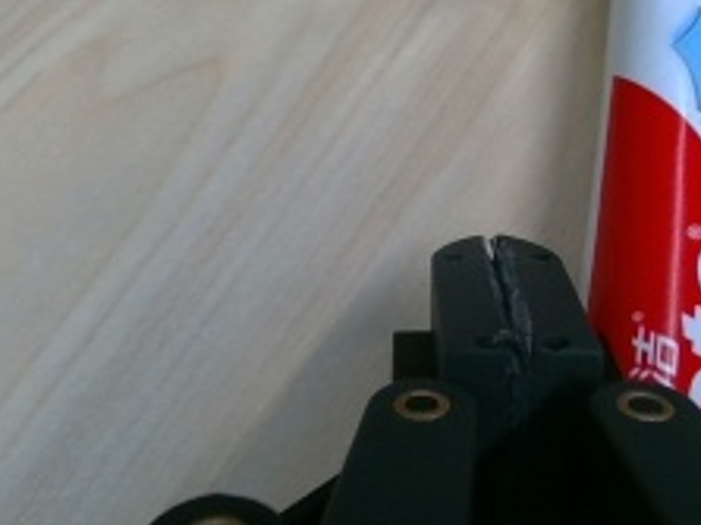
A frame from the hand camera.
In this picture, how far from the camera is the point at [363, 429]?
6.8 cm
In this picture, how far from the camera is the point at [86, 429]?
11.8 cm
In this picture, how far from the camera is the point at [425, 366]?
8.7 cm
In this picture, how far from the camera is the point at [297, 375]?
11.9 cm
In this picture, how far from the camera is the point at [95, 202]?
13.0 cm
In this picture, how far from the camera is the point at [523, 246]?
9.4 cm
